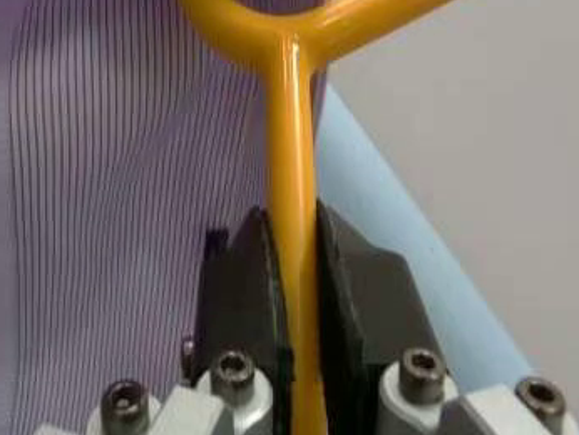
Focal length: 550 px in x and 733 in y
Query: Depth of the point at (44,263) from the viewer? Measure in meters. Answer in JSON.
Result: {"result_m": 0.166}
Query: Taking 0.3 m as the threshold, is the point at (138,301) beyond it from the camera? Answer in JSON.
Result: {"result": false}
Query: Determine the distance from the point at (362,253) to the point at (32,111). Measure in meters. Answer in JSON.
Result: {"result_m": 0.101}
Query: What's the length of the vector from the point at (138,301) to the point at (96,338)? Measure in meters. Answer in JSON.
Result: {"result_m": 0.017}
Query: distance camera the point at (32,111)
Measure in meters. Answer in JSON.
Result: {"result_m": 0.153}
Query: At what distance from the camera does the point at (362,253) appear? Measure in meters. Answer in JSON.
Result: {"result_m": 0.116}
